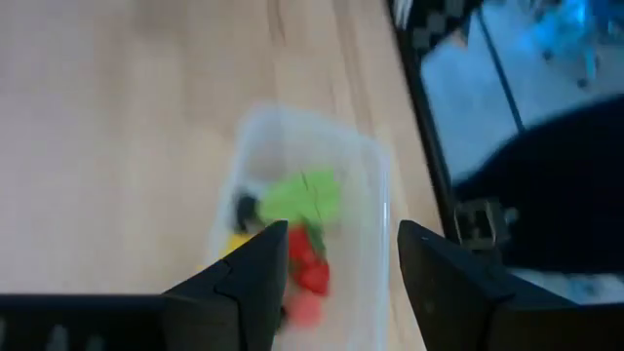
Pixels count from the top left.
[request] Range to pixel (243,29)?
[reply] About 12.7 in.
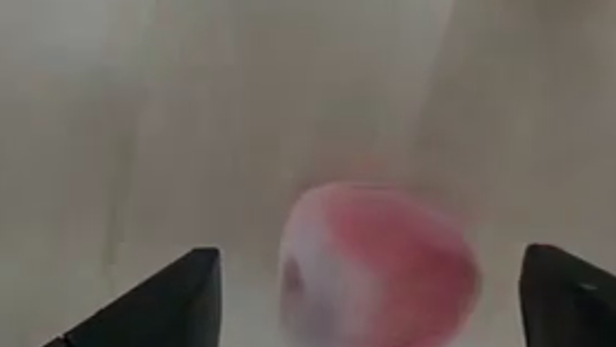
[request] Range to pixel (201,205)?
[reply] About 4.9 in.
